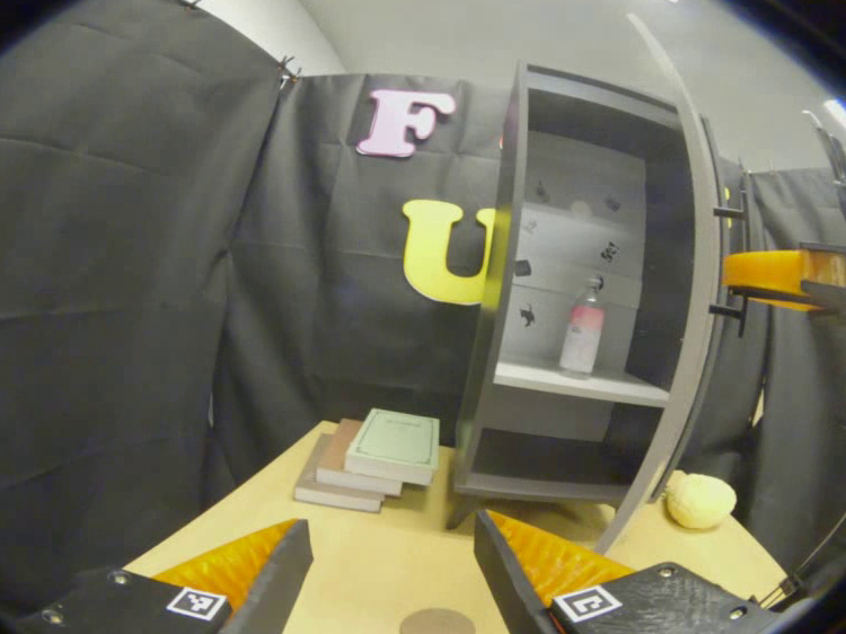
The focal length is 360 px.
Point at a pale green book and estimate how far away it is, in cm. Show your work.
Pixel: (391, 452)
Edge pixels: (354, 439), (438, 453)
Size in the image = √((438 − 354)² + (453 − 439)²) = 85 px
Actual size ≈ 18.6 cm
Distance = focal length × actual size ÷ size in the image = 360 × 18.6 ÷ 85 = 78.8 cm
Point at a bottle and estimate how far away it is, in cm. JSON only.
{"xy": [588, 314], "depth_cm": 58.5}
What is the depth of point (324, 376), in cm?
110.7
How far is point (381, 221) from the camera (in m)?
1.05
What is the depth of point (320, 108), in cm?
106.3
